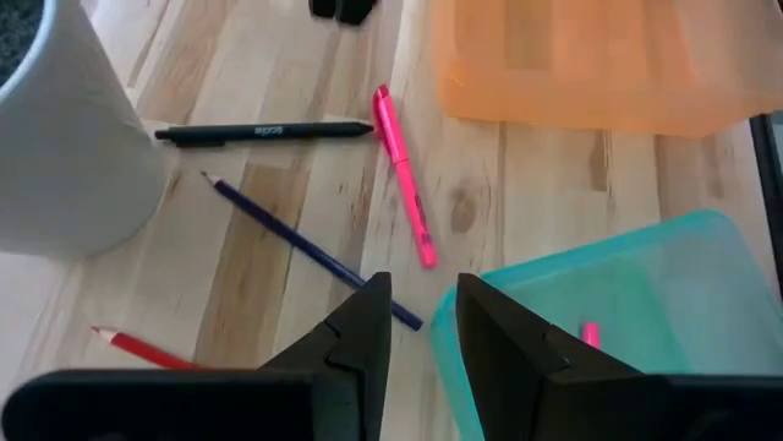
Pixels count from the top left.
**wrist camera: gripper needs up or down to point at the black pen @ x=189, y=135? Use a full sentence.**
For pointing at the black pen @ x=189, y=135, the required shift in the wrist image is up.

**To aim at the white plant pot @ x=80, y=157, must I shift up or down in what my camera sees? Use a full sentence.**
Per the wrist feed, pointing the jaws at the white plant pot needs a move up.

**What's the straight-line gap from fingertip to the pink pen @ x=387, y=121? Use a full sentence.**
The pink pen @ x=387, y=121 is located 19.8 centimetres from the end effector's fingertips.

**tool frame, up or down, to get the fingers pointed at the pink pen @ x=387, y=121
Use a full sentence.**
For pointing at the pink pen @ x=387, y=121, the required vertical shift in the gripper frame is up.

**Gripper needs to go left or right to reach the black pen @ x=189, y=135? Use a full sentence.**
Horizontally, the black pen @ x=189, y=135 is offset from the gripper to the left.

